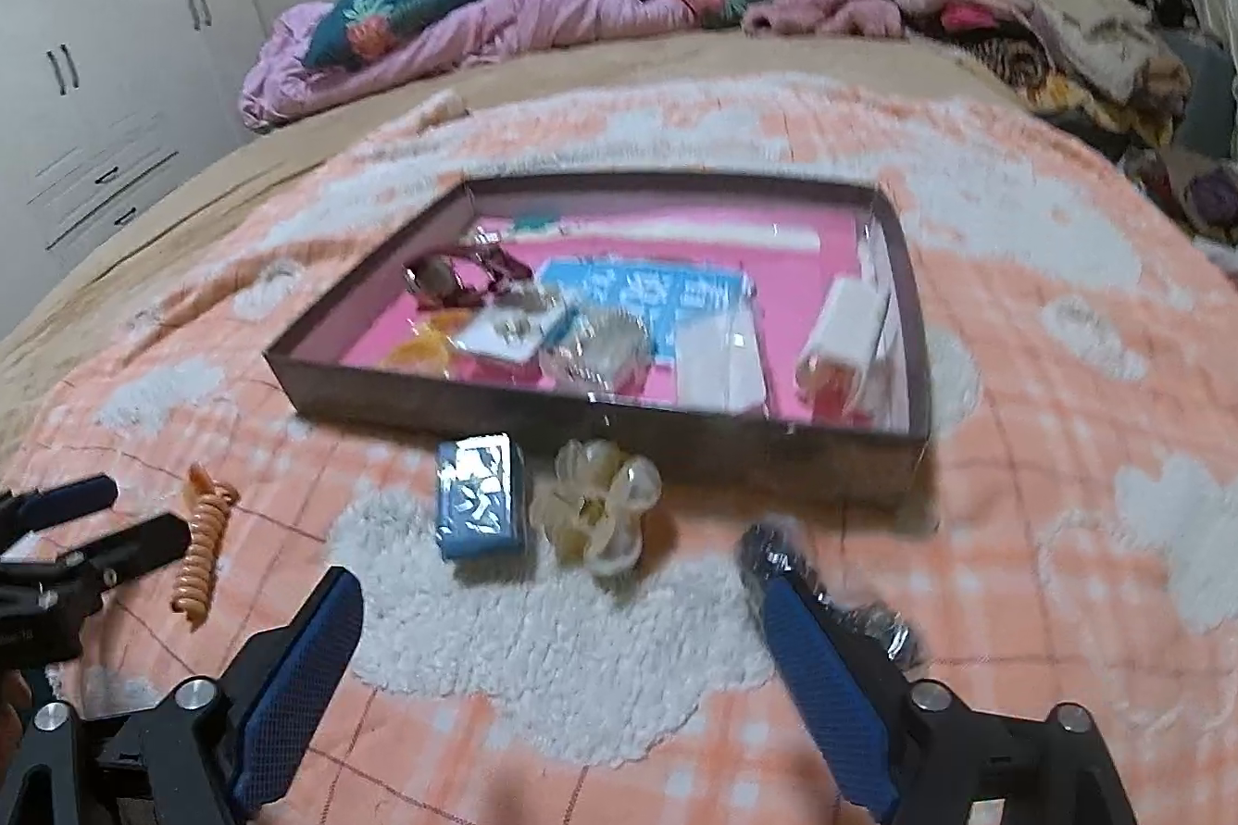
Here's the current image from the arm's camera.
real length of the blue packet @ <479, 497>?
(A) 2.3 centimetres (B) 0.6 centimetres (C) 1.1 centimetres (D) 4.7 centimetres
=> (D) 4.7 centimetres
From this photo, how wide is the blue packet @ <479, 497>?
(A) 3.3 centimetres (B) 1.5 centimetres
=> (A) 3.3 centimetres
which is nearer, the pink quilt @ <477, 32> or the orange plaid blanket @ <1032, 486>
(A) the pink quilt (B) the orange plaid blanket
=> (B) the orange plaid blanket
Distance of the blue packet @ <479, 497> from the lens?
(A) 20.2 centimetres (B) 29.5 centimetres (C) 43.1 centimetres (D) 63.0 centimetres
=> (A) 20.2 centimetres
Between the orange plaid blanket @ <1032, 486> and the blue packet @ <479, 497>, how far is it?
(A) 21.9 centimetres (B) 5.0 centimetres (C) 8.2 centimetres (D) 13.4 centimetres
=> (A) 21.9 centimetres
